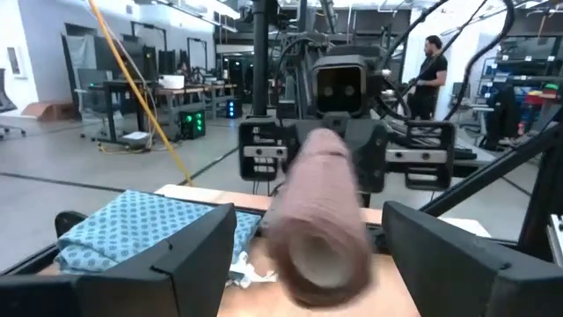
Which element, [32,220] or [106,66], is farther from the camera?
[106,66]

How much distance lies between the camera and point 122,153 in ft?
12.75

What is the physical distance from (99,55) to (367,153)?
183.88 inches

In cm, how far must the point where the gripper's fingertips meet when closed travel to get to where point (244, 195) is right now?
60.3

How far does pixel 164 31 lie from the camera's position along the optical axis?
4.78m

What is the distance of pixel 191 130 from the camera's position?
4896mm

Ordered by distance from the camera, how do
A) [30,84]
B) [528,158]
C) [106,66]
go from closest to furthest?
[528,158]
[106,66]
[30,84]

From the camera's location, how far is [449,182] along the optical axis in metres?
0.23

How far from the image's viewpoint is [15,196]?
100.31 inches

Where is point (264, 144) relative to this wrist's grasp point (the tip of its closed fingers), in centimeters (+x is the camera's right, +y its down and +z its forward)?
(-2.9, -3.5, 16.0)

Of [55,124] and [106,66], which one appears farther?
[55,124]

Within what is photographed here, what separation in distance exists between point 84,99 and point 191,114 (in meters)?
1.61

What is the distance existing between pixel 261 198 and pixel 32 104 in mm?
6136

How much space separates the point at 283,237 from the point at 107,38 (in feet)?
3.28

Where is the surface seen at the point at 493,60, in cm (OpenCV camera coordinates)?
(361.0, -173.8, 484.2)

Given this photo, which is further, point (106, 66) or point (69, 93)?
point (69, 93)

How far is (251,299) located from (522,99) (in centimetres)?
538.7

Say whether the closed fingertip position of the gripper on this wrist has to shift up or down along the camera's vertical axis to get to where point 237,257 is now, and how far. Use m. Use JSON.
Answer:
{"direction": "down", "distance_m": 0.120}

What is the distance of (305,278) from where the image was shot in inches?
3.97

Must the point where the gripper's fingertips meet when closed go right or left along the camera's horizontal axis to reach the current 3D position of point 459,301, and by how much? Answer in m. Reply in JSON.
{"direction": "right", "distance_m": 0.032}

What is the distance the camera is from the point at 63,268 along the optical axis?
1.258 ft

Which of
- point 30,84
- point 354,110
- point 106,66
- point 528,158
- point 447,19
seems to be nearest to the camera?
point 354,110

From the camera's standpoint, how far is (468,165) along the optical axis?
83.4 cm

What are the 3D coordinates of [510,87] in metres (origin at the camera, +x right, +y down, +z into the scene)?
(3.306, -1.077, 4.108)

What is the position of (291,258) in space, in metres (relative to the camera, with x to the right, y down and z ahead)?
(0.003, 0.033, 0.098)

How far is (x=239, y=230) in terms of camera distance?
0.47m

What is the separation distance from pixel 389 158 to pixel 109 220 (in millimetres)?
435
